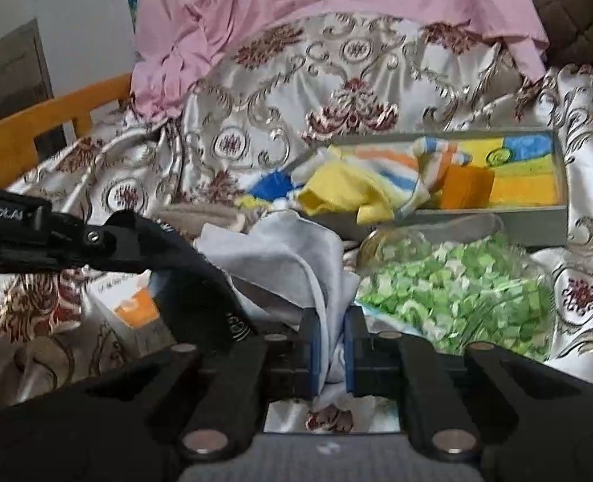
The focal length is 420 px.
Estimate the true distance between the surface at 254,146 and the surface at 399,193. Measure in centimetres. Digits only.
36.9
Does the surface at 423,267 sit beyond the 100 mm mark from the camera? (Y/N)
Y
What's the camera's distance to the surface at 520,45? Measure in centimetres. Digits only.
66.2
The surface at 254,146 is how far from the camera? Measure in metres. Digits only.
0.666
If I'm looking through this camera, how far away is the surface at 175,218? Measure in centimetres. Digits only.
38.5
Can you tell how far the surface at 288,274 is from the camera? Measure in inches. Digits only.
5.7
